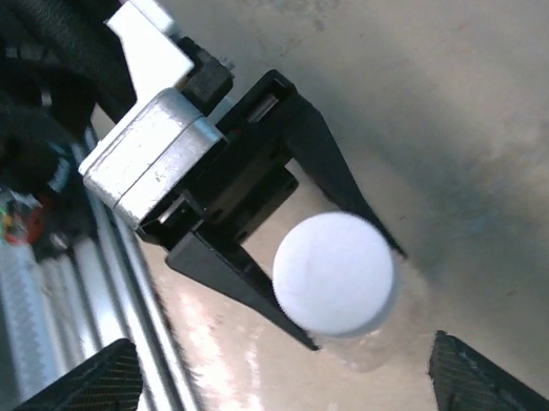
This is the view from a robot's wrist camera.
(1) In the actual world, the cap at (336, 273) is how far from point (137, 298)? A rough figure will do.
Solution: 0.30 m
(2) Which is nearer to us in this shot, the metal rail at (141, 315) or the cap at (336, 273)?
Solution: The cap
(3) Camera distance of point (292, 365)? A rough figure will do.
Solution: 0.31 m
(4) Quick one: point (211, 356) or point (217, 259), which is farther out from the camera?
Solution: Point (211, 356)
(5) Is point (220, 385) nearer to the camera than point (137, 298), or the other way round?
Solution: Point (220, 385)
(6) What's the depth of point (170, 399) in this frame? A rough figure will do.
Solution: 0.33 m
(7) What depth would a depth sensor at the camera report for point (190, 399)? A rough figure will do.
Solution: 0.33 m
